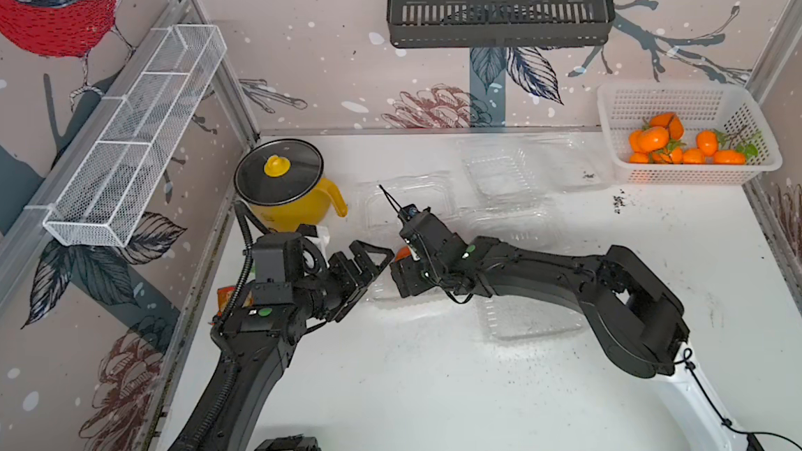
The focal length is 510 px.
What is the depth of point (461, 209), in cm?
105.4
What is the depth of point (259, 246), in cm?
64.6
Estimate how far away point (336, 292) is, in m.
0.732
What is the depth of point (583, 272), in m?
0.601
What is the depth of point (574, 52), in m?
1.128
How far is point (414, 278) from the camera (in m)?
0.866
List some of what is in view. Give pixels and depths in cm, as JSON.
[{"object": "reddish orange right container", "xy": [671, 121], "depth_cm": 114.3}, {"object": "black hanging wire basket", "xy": [563, 8], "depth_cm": 95.6}]
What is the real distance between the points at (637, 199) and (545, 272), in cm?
55.5
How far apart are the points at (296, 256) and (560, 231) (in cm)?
54.8
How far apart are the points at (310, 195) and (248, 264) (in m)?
0.335
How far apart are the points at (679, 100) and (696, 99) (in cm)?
4.1
